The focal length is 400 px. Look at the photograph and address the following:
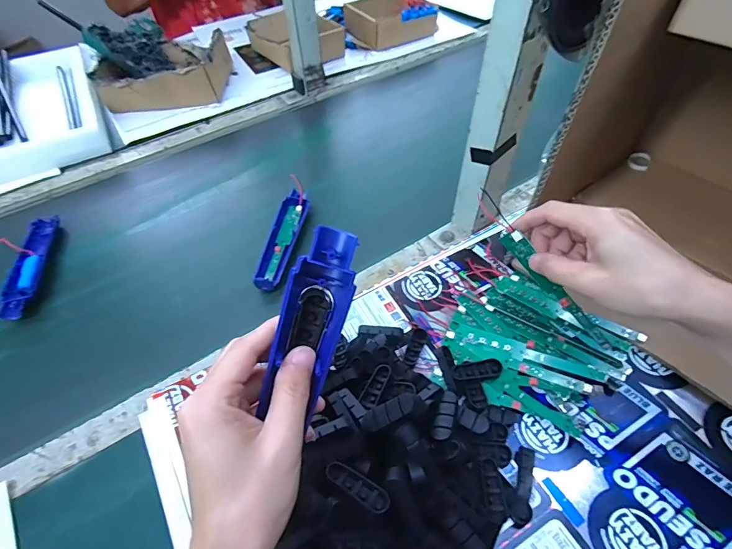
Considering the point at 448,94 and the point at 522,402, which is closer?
the point at 522,402

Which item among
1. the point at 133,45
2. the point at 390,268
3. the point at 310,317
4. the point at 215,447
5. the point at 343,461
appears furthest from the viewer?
the point at 133,45

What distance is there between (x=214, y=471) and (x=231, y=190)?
19.71 inches

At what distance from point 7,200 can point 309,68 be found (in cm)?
53.2

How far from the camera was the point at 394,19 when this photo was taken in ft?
2.83

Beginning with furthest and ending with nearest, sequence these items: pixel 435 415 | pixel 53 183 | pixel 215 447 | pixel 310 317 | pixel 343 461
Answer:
pixel 53 183 → pixel 435 415 → pixel 343 461 → pixel 310 317 → pixel 215 447

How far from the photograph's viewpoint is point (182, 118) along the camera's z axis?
2.401 feet

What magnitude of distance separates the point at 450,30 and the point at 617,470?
0.96 metres

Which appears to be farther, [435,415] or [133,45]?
[133,45]

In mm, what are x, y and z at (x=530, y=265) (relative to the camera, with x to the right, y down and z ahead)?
(147, -8, 359)

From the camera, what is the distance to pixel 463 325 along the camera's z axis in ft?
1.41

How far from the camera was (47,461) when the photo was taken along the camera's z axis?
379mm

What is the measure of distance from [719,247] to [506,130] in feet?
1.03

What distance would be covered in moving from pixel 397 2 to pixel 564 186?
66.2 cm

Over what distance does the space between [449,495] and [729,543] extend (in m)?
0.22

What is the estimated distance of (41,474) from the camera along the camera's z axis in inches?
14.67

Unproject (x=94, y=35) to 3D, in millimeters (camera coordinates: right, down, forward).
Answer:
(-485, -427, 715)

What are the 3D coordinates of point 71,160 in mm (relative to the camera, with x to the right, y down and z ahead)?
(-480, -186, 654)

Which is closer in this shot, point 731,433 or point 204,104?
point 731,433

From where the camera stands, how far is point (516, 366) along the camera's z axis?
39.6cm

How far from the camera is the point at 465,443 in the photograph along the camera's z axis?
352 millimetres

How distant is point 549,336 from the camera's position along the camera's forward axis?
0.41 m

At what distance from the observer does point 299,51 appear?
0.71m
